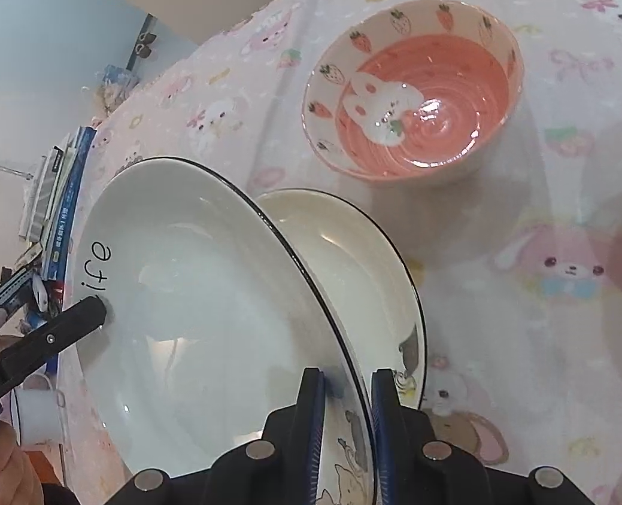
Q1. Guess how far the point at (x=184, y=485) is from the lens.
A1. 6.7 centimetres

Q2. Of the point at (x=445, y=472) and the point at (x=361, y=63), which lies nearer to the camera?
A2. The point at (x=445, y=472)

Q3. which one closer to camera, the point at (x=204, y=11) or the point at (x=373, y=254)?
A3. The point at (x=373, y=254)

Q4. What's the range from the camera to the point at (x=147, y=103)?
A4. 48.6 centimetres

